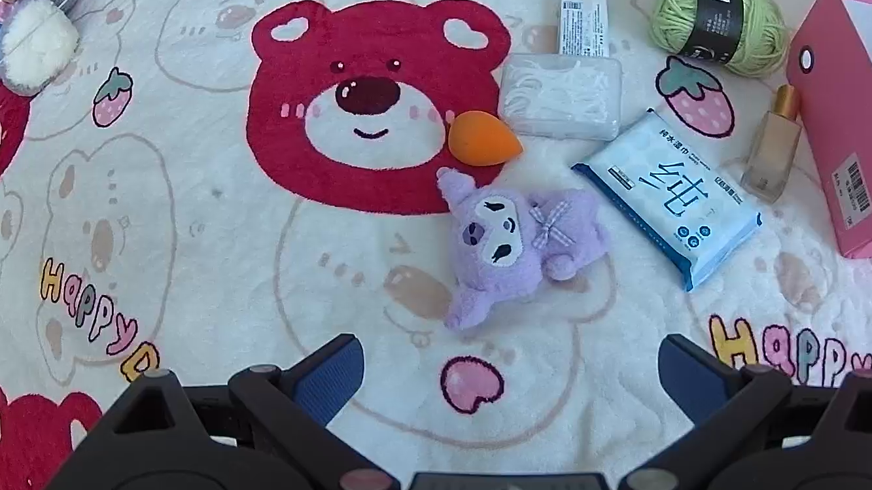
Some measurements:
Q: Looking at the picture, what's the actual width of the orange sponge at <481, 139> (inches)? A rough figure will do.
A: 2in
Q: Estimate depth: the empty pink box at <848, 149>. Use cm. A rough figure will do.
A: 30cm
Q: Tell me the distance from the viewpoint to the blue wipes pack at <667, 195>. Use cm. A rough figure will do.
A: 33cm
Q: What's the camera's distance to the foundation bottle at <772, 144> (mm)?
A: 336mm
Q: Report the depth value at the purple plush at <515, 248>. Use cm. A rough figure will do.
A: 30cm
